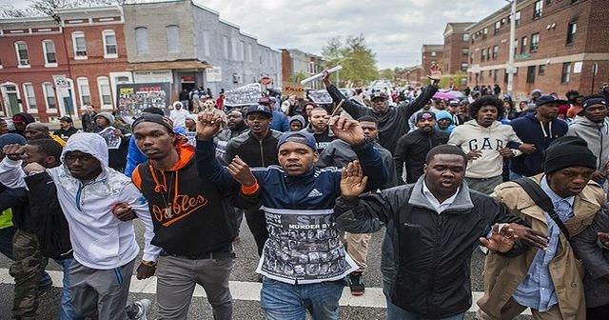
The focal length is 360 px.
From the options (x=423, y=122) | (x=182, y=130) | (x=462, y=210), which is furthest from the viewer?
(x=182, y=130)

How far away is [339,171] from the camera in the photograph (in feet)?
8.38

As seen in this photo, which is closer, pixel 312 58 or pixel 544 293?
pixel 544 293

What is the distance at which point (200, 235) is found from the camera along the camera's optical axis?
2684 mm

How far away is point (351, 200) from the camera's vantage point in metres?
2.17

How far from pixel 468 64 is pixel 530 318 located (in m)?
56.8

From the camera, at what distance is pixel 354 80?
5297 centimetres

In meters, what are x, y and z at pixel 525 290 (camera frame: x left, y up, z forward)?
(-1.59, -0.94, 2.58)

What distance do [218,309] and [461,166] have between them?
87.3 inches

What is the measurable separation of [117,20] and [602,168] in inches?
1119

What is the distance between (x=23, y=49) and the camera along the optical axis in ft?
90.0

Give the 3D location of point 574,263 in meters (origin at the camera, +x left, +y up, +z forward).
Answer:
(-1.86, -0.71, 2.48)

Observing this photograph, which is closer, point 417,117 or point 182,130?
point 417,117

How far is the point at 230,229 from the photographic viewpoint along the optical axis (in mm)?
2803

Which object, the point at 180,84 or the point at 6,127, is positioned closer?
the point at 6,127

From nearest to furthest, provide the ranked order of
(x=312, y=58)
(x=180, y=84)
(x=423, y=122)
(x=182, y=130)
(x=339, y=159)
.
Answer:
(x=339, y=159) → (x=423, y=122) → (x=182, y=130) → (x=180, y=84) → (x=312, y=58)

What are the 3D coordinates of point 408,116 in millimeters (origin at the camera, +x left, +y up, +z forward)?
(-1733, 720, 5988)

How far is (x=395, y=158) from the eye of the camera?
5.10m

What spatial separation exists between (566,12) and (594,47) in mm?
4085

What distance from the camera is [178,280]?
2.69 m

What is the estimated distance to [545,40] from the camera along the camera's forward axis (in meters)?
27.3

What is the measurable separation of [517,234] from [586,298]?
3.11 feet

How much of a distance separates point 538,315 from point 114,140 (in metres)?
7.22
